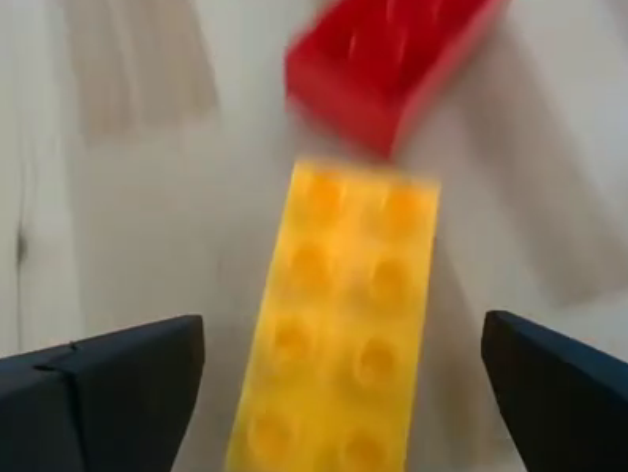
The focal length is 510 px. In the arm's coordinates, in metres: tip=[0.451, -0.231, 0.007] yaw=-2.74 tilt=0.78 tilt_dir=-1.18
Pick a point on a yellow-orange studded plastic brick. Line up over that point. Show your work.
Yellow-orange studded plastic brick: at (331, 374)
Spot straight below the gripper: (343, 336)
Gap right in the image ≈ -0.003 m
Gap up in the image ≈ -0.011 m
Image right, in the arm's axes = (cos(yaw), sin(yaw)) = (cos(-2.74), sin(-2.74)) = (-0.920, -0.391)
Image up, in the arm's axes = (-sin(yaw), cos(yaw)) = (0.391, -0.920)
Move = gap right × image right + gap up × image up = -0.003 × (-0.920, -0.391) + (-0.011) × (0.391, -0.920) = (-0.002, 0.011) m
Goal = tip + move = (0.451, -0.231) + (-0.002, 0.011) = (0.449, -0.220) m
Distance to move = √((-0.002)² + 0.011²) = 0.011 m
Lined up already (within 0.02 m)? 0.011 < 0.02, so yes
